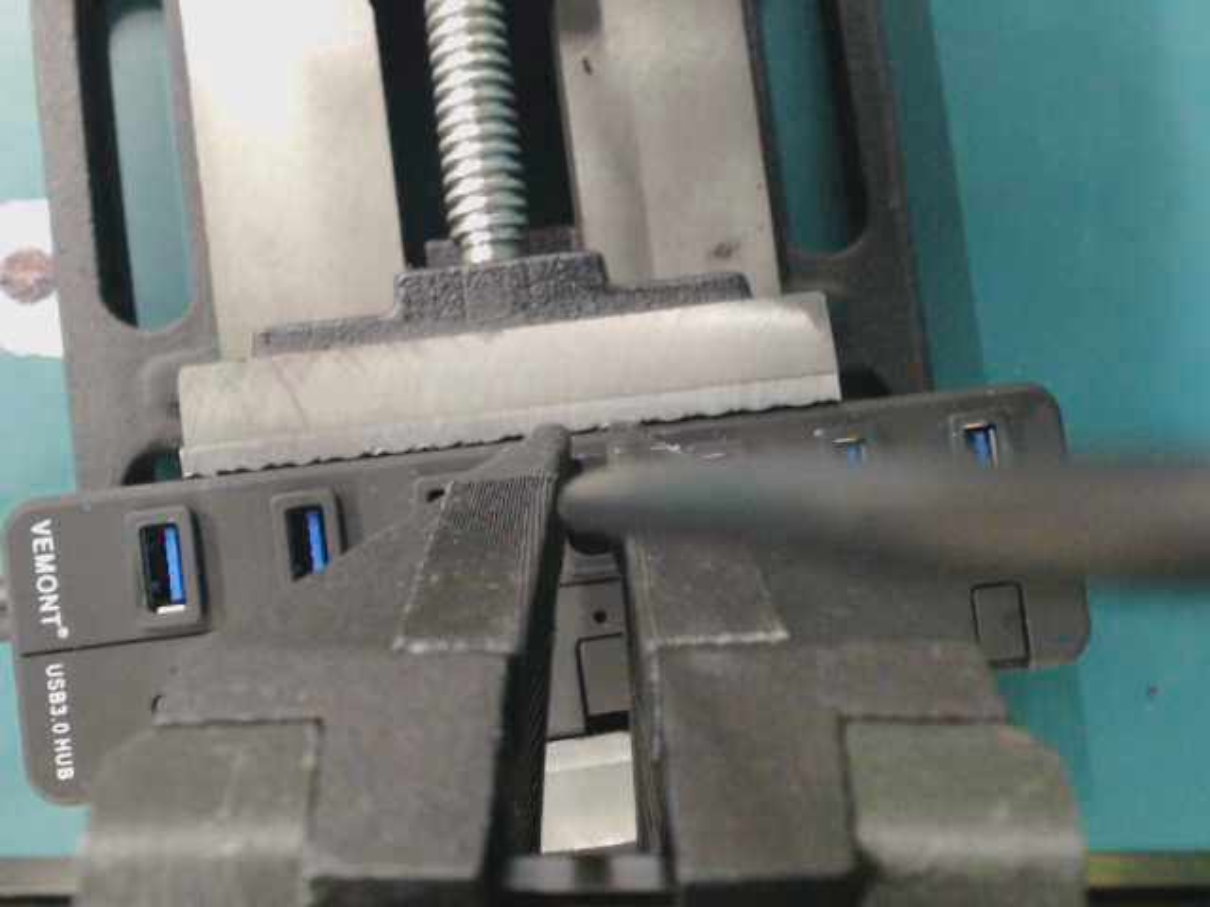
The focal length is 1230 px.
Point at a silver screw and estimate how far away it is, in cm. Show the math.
Pixel: (467, 38)
Endpoints: (439, 133), (516, 125)
Apparent span = sqrt((516 - 439)^2 + (133 - 125)^2) = 77 px
Actual span ≈ 1.2 cm
Distance from the camera = focal length * actual span / apparent span = 1230 * 1.2 / 77 = 19.2 cm
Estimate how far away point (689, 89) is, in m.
0.20
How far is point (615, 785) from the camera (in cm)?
18.3
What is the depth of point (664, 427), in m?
0.18
